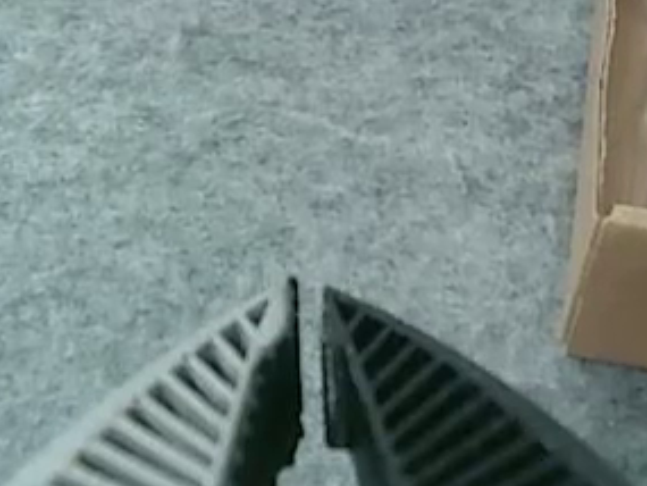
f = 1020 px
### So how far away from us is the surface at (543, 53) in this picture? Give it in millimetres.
Its depth is about 315 mm.

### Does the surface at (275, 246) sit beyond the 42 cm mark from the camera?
no

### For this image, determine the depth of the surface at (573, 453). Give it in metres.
It's about 0.099 m away.

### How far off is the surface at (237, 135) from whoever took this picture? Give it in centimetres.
Approximately 30.3 cm.

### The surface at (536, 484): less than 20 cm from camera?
yes

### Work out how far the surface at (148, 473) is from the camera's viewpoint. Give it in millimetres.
About 101 mm.

